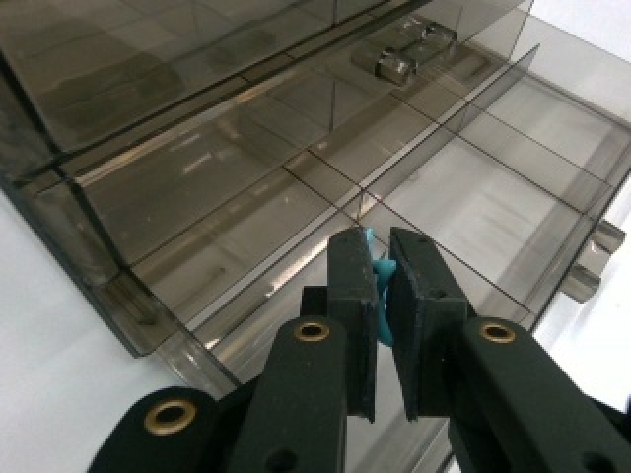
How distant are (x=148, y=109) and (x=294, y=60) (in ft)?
0.13

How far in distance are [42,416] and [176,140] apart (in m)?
0.09

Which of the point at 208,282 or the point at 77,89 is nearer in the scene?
the point at 77,89

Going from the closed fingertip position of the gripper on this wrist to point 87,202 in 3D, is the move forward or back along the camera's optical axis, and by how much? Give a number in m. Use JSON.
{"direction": "back", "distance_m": 0.028}

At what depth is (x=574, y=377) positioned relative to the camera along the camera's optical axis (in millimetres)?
129

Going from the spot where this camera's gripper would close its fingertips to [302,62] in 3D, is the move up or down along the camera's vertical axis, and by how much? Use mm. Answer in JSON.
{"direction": "up", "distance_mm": 50}

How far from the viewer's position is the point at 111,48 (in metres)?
0.07

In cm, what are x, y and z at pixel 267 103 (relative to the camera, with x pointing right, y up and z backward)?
(-1.2, 3.3, -10.6)

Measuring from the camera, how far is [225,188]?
0.11m

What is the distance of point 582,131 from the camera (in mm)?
200

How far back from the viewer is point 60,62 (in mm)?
67

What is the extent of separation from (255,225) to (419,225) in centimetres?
6.1

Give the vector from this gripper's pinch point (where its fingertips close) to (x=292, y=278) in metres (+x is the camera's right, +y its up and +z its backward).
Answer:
(-0.024, -0.008, -0.032)

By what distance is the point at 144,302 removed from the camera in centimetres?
10.9

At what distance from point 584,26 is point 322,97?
0.25m

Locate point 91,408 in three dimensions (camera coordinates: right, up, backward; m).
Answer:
(-0.060, -0.047, -0.118)

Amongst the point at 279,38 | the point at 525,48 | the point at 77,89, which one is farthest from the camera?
the point at 525,48

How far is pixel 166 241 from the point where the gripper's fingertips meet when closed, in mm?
53

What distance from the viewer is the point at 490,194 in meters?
0.17

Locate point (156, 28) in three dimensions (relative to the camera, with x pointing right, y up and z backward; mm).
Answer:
(-28, 36, -76)

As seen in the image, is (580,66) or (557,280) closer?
(557,280)

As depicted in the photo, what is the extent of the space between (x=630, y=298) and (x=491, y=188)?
0.210 feet

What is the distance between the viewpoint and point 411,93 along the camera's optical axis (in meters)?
0.21

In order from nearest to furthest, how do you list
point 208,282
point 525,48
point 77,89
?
point 77,89 < point 208,282 < point 525,48

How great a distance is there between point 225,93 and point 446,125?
0.13 metres

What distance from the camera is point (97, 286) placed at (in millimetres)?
96
